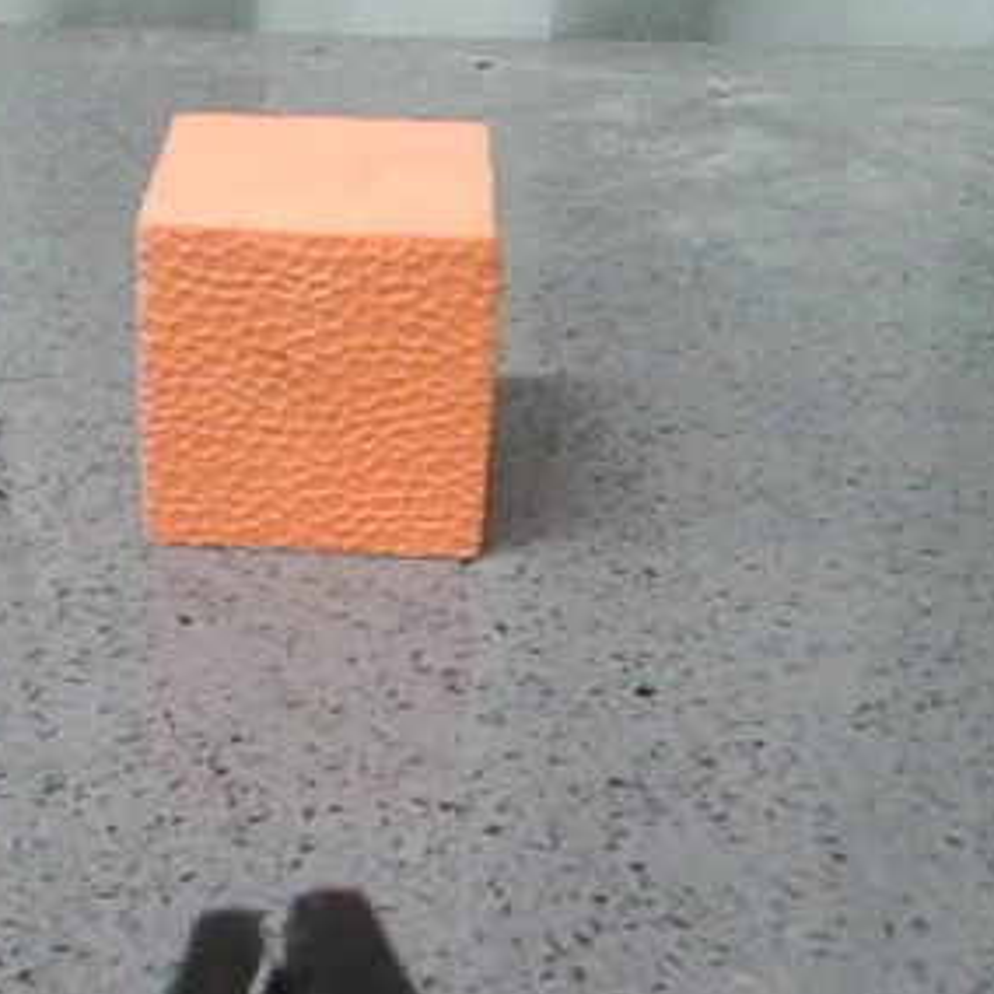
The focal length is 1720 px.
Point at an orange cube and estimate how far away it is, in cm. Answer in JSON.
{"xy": [323, 278], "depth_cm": 27.6}
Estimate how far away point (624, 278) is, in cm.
42.0
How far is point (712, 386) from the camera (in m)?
0.366
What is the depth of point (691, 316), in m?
0.400
